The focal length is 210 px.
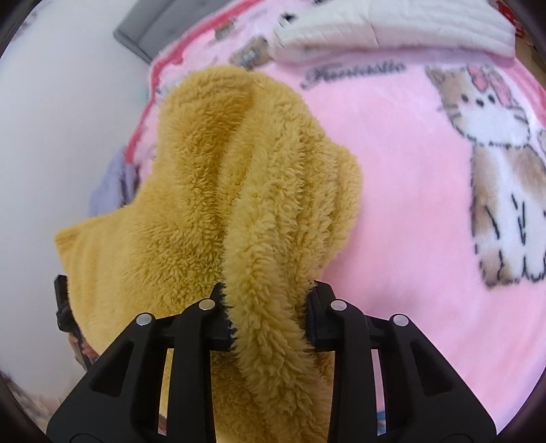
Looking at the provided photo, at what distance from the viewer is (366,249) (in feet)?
0.628

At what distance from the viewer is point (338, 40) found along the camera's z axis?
229 millimetres

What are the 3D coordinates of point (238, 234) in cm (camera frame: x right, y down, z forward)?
(-1.4, 0.8, 8.4)

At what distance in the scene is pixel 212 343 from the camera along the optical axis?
64 mm

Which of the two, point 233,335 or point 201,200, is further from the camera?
point 201,200

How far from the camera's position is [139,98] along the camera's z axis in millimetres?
1074

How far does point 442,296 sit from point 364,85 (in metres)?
0.280

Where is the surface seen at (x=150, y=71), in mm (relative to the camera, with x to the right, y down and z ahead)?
(-805, -959, 969)

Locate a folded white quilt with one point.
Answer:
(392,27)

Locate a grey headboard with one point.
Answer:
(149, 27)

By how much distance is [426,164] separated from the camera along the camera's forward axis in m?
0.175

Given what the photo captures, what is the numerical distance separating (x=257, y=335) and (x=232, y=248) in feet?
0.118

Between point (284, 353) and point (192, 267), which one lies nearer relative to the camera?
point (284, 353)

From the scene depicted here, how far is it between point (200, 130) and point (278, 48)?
0.335 metres

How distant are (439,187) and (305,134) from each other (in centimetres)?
16.8

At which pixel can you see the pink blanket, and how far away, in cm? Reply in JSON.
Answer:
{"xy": [403, 177], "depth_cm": 18.7}

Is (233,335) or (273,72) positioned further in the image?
(273,72)

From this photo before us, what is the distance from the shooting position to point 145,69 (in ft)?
3.656

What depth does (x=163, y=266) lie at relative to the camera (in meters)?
0.111

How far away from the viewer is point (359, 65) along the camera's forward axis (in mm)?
247
